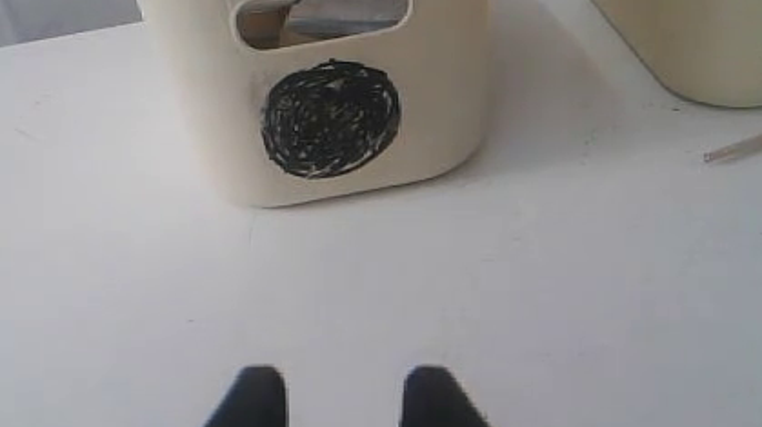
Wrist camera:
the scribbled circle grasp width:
2.7 in
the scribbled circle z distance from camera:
17.0 in
